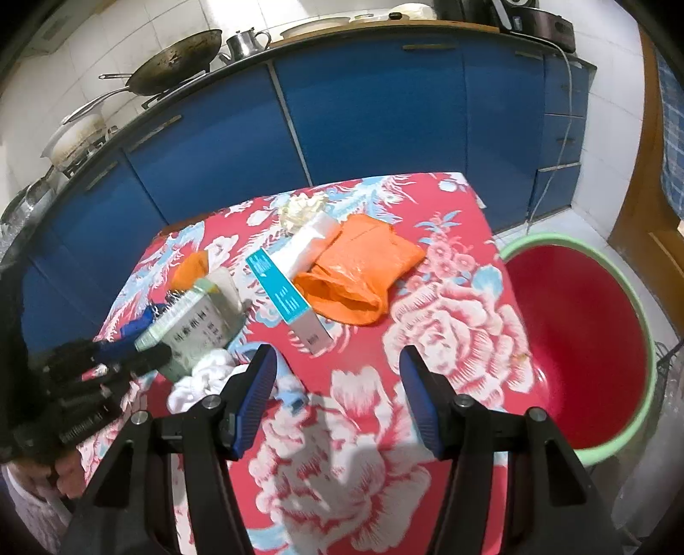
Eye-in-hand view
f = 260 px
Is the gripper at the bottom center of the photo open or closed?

It is open.

What's the range from the camera to the white tissue wad at pixel column 201, row 376? Roughly is fine.

approx. 16 centimetres

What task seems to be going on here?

Someone seems to be using grippers to clear items off the table, perhaps into the large tub beside it.

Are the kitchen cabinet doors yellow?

No, they are blue.

